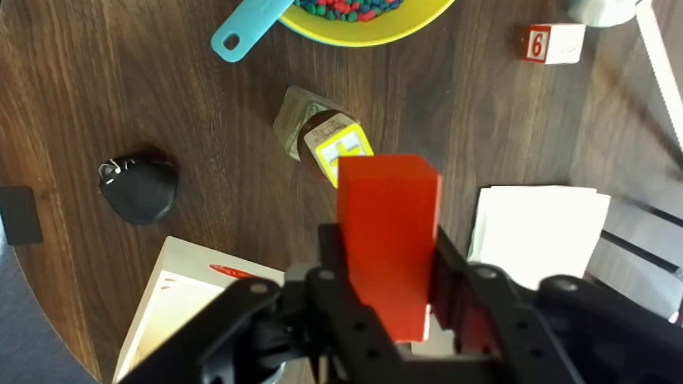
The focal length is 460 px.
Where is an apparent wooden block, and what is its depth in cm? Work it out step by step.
Position in the image: (555, 43)
Endpoints: (555, 23), (555, 64)
Apparent size = 64 - 23 = 41 px
Actual size ~ 3.2 cm
Depth = focal length * actual size / apparent size = 460 * 3.2 / 41 = 35.9 cm
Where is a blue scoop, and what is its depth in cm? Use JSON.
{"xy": [268, 1], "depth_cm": 27.8}
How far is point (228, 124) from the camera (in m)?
0.386
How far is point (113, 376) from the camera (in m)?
0.425
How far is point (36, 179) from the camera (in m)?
0.374
